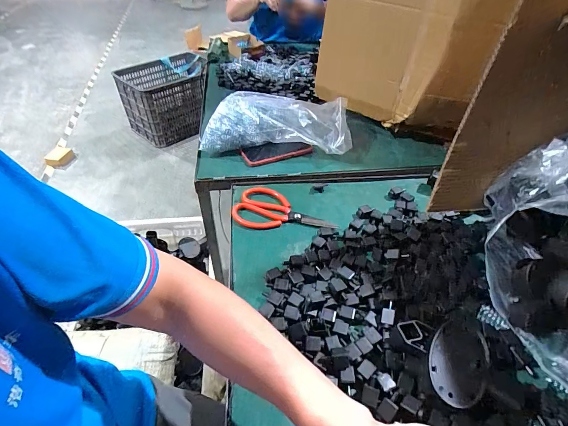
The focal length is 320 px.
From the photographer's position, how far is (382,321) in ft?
1.413

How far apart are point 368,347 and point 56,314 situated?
1.130 ft

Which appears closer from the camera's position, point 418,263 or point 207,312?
point 207,312

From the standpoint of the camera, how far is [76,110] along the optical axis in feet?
6.925

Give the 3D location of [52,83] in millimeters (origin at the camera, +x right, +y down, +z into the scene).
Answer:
(-1651, -923, 2301)

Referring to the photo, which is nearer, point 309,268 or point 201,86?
point 309,268

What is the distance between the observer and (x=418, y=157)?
756 millimetres

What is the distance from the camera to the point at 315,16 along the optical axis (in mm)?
1107

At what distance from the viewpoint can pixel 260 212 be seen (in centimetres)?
59.6

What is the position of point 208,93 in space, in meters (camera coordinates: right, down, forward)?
(-0.237, -0.377, 1.015)

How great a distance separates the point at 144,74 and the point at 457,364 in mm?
2049

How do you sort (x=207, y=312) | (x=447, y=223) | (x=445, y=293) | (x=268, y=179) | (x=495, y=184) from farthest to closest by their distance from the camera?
1. (x=268, y=179)
2. (x=447, y=223)
3. (x=495, y=184)
4. (x=445, y=293)
5. (x=207, y=312)

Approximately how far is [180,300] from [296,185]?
415 mm

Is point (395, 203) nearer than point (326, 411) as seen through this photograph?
No

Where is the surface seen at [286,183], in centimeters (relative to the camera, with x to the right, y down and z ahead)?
(0.6, -6.1, 66.8)

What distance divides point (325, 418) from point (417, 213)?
0.432 metres

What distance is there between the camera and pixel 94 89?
231.9 centimetres

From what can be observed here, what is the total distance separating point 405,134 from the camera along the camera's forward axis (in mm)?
824

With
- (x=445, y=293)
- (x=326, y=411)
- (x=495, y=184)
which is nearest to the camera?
(x=326, y=411)

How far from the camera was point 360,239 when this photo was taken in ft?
1.812

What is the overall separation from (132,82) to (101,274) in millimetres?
1900

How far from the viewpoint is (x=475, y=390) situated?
350 mm

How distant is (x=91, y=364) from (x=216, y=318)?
227 mm
